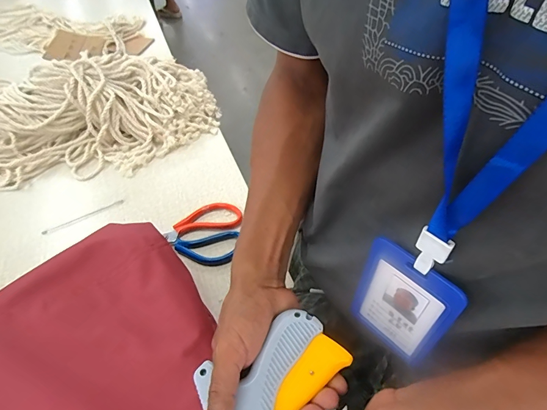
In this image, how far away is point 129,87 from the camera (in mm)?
686

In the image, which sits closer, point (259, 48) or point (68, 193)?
point (68, 193)

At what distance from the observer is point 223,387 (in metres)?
0.25

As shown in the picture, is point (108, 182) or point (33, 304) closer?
point (33, 304)

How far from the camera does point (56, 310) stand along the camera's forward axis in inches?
13.43

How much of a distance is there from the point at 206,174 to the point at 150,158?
119mm

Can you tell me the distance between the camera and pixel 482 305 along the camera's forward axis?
0.22m

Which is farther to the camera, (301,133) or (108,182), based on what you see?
(108,182)

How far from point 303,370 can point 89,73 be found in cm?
63.4

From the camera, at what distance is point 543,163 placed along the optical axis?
0.15m

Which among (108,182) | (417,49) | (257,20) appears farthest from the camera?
(108,182)

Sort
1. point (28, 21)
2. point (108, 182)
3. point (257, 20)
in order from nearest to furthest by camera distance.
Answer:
point (257, 20), point (108, 182), point (28, 21)

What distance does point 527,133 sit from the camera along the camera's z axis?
0.470 feet

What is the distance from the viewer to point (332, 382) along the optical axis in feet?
0.91

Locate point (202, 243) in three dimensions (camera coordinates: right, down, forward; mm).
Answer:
(-107, 58, 527)

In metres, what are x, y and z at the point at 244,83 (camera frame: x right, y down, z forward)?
(-0.190, -0.796, 2.269)

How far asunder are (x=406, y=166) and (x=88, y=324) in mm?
317

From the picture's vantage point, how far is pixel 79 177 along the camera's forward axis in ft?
2.10

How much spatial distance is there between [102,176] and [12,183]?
0.16m

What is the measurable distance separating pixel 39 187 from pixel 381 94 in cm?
66.1

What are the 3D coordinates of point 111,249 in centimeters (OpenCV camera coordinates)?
(-17.1, 4.7, 36.7)

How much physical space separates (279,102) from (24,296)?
31.9 centimetres

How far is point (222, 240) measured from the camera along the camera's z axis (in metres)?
0.53
